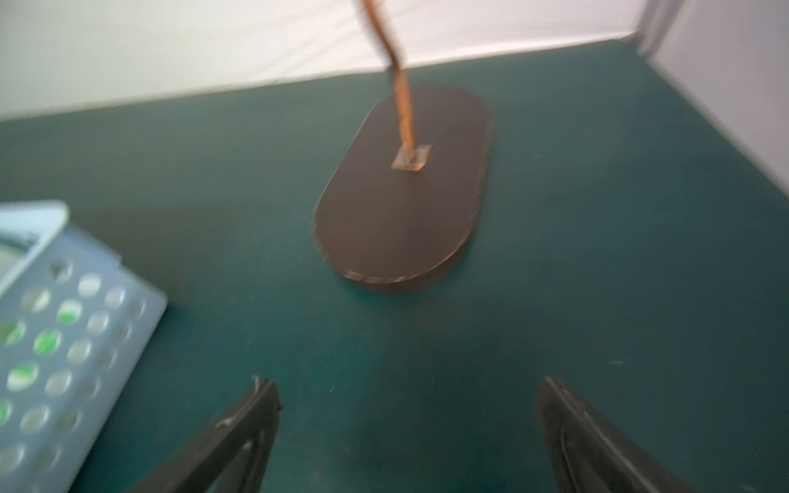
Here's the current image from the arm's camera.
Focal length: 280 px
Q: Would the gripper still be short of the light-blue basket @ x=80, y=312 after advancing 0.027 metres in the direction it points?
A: Yes
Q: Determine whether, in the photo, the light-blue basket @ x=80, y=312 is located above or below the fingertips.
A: Above
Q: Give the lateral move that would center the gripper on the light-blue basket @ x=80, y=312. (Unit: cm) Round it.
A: Left 18 centimetres
